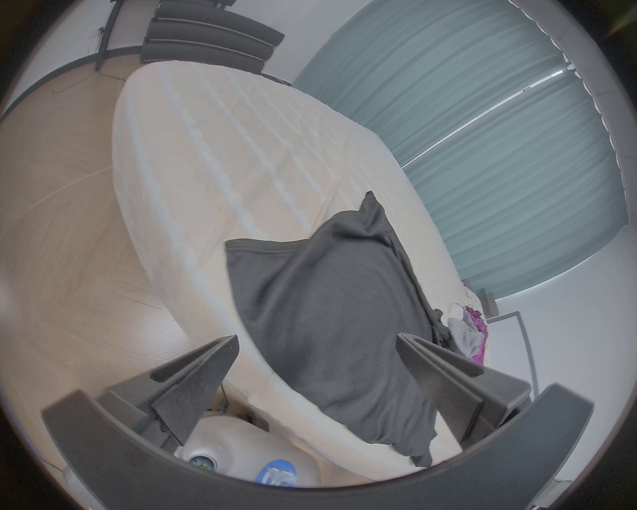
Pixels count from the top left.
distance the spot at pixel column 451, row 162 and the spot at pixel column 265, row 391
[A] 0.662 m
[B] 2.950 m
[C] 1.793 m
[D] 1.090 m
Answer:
C
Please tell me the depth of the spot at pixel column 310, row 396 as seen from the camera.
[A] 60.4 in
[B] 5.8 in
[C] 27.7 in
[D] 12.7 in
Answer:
B
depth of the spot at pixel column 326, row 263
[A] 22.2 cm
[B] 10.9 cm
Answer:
A
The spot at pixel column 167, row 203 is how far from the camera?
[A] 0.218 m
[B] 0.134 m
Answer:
B
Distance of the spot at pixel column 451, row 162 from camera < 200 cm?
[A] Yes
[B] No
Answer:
A
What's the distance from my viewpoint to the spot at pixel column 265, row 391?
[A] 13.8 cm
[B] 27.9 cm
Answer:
A
